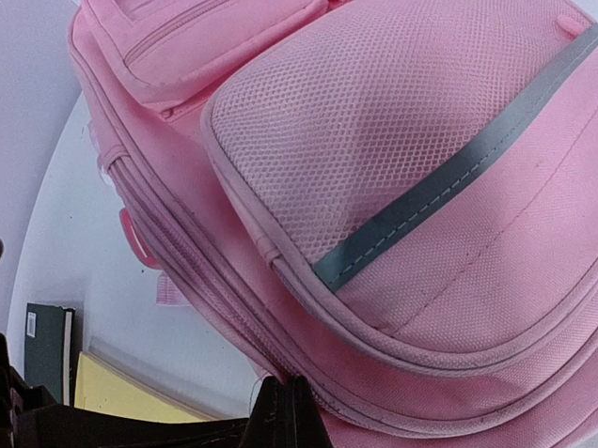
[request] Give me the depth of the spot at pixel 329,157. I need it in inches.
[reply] approximately 3.4 in
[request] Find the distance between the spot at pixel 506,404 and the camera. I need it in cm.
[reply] approximately 8.1 cm
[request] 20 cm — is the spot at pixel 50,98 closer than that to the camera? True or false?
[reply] false
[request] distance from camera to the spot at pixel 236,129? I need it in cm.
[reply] approximately 9.2 cm
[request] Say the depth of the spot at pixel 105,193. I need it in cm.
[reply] approximately 33.3 cm
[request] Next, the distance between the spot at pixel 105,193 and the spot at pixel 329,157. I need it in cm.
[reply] approximately 34.1 cm
